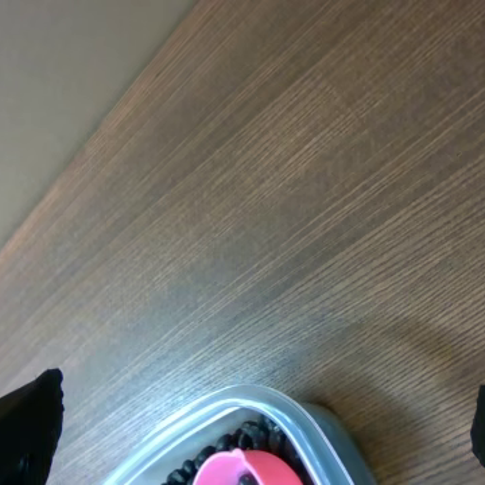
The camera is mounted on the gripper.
In the gripper frame, the vertical correction needed to align with the pink plastic measuring scoop is 12.0 cm down.
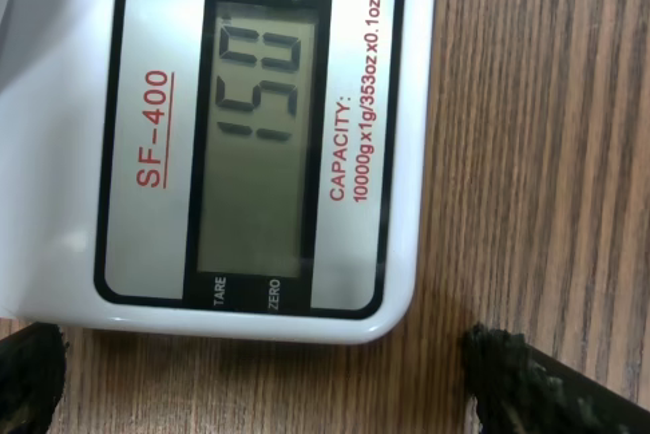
In the gripper frame, the vertical correction needed to align with the scale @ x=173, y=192 is 3.6 cm up.
